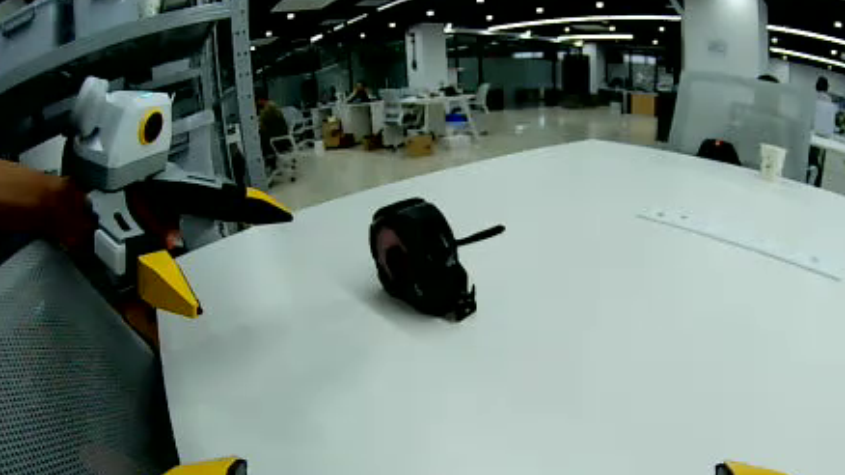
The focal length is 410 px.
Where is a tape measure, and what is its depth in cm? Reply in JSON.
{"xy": [421, 257], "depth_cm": 32.2}
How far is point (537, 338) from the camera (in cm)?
30.1
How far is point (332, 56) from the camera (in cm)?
519.6
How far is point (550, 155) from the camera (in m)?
0.919
